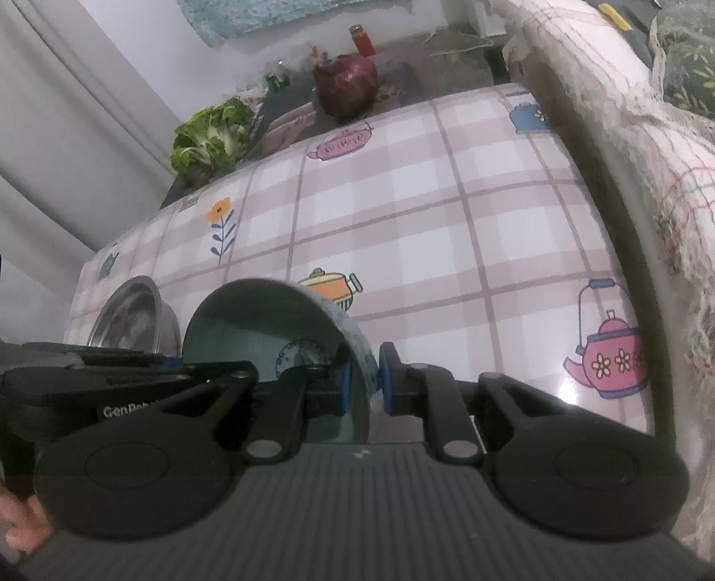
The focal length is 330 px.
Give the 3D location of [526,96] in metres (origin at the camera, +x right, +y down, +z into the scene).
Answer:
(0.166, -0.177, 0.273)

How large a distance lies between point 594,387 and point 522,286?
77 mm

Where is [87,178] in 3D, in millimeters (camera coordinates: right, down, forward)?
(-1233, -425, 1084)

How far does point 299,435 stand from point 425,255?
17.9 cm

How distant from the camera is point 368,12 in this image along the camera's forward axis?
54.26 inches

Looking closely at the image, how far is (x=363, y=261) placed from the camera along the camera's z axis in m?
0.245

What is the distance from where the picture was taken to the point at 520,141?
9.66 inches

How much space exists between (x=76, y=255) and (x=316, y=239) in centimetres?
138.0

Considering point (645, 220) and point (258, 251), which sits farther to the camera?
point (258, 251)

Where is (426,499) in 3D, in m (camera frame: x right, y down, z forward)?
(0.010, 0.036, 0.043)

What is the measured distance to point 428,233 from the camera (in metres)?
0.235

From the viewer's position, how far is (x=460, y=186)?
0.804ft

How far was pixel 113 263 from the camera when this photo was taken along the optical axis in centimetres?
44.7

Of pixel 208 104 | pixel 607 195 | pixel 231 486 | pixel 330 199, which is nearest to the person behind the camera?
pixel 231 486

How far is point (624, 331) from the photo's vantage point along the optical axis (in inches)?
6.02

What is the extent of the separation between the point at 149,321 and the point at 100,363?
145mm

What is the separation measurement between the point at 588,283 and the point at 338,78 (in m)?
0.386

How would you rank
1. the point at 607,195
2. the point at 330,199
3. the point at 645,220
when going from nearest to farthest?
the point at 645,220
the point at 607,195
the point at 330,199

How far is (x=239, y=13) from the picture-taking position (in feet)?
4.325

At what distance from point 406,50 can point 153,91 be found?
1355 millimetres

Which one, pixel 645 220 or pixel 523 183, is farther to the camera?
pixel 523 183

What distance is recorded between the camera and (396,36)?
4.951 feet

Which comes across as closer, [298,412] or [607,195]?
[298,412]
